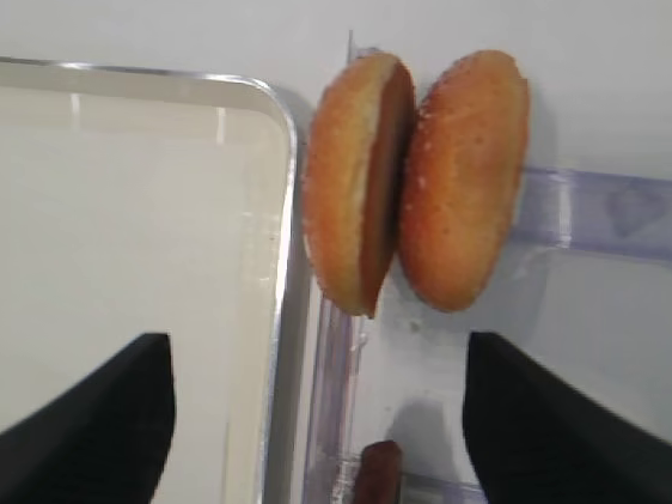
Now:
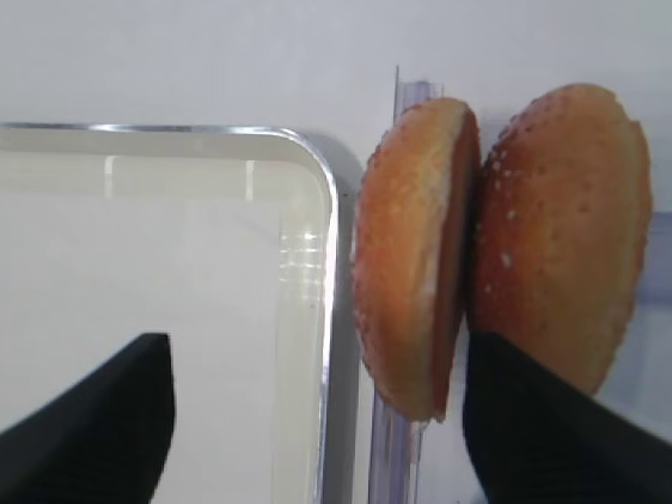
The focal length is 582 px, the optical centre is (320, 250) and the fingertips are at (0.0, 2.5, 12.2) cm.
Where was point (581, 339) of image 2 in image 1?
[473, 240]
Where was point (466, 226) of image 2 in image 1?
[397, 160]
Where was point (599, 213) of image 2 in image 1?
[490, 144]
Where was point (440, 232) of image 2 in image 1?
[370, 151]
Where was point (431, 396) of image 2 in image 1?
[360, 287]
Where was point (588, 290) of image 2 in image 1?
[479, 202]
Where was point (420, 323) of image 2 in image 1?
[352, 222]
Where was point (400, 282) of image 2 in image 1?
[337, 188]
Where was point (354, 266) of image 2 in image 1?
[303, 182]
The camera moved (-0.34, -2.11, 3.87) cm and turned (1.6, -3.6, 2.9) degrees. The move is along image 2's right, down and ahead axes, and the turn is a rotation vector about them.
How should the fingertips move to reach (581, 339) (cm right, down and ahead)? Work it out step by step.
Same point in image 1: (473, 240)
Lens distortion: small
Without the rotation = (473, 240) rotated by (-1.6, 3.6, -2.9) degrees = (512, 247)
Parallax in y = 247 − 339 = -92 px
Pixels from centre = 247 − 250 = -3 px
Depth = (focal length × move down − pixels from centre × move ahead) ÷ parallax = (582 × (-2.11) − (-3) × 3.87) ÷ (-92) = (-1228.02 − (-11.61)) ÷ (-92) = -1216.41 ÷ (-92) = 13.2 cm
Right of the camera = (x − centre x) × depth ÷ focal length = (581 − 320) × 13.2 ÷ 582 = 5.9 cm
Down from the camera = (y − centre y) × depth ÷ focal length = (339 − 250) × 13.2 ÷ 582 = 2.0 cm
Offset = (right, down, depth) − fingertips = (5.9, 2.0, 13.2) − (0.0, 2.5, 12.2) = (5.9, -0.5, 1.0) cm
Between the fingers? no
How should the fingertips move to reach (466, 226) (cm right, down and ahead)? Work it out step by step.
Same point in image 1: (397, 160)
Lens distortion: small
Without the rotation = (397, 160) rotated by (-1.6, 3.6, -2.9) degrees = (430, 171)
Parallax in y = 171 − 226 = -55 px
Pixels from centre = 171 − 250 = -79 px
Depth = (focal length × move down − pixels from centre × move ahead) ÷ parallax = (582 × (-2.11) − (-79) × 3.87) ÷ (-55) = (-1228.02 − (-305.73)) ÷ (-55) = -922.29 ÷ (-55) = 16.8 cm
Right of the camera = (x − centre x) × depth ÷ focal length = (466 − 320) × 16.8 ÷ 582 = 4.2 cm
Down from the camera = (y − centre y) × depth ÷ focal length = (226 − 250) × 16.8 ÷ 582 = -0.7 cm
Offset = (right, down, depth) − fingertips = (4.2, -0.7, 16.8) − (0.0, 2.5, 12.2) = (4.2, -3.2, 4.6) cm
Between the fingers? no
